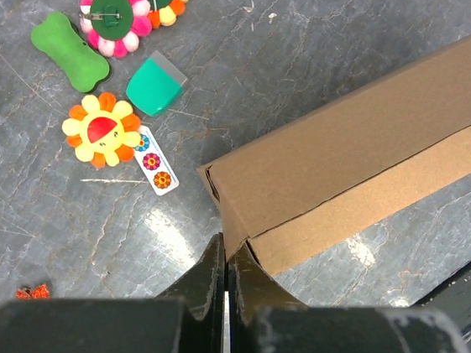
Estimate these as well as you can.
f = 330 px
1. Depth comparison between the box at pixel <306, 186> and the flower toy at pixel <102, 125>: which is farther?
flower toy
2. Between the green highlighter at pixel <156, 84> and the flower toy at pixel <102, 125>, what's the distance (centimeters)?
6.3
3. What depth does the camera see the green highlighter at pixel <156, 84> at (centimeters)?
30.8
4. open gripper how much for the flower toy at pixel <102, 125> (centimeters)?
6.4
5. How much jaw opening does the green highlighter at pixel <156, 84> require (centimeters)?
5.2
